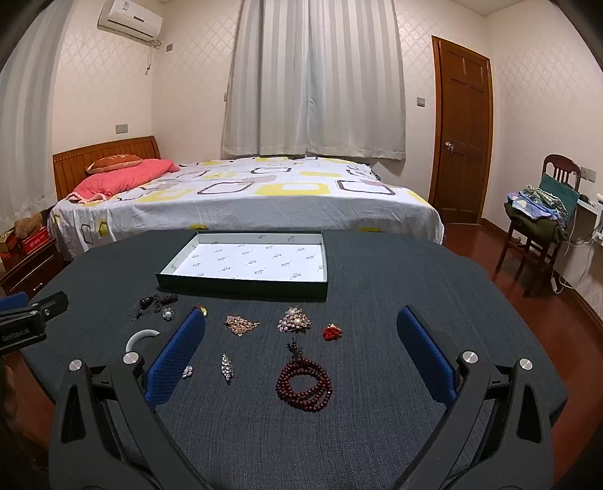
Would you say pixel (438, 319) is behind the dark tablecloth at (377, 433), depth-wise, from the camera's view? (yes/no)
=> yes
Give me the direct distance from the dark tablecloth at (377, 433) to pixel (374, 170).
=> approx. 7.0 ft
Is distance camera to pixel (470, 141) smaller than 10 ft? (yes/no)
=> yes
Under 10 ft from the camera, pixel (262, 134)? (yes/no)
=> yes
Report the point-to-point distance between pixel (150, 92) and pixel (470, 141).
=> approx. 11.2 ft
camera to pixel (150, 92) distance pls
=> approx. 5.6 ft
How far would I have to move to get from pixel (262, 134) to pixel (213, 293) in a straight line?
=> approx. 6.0 ft
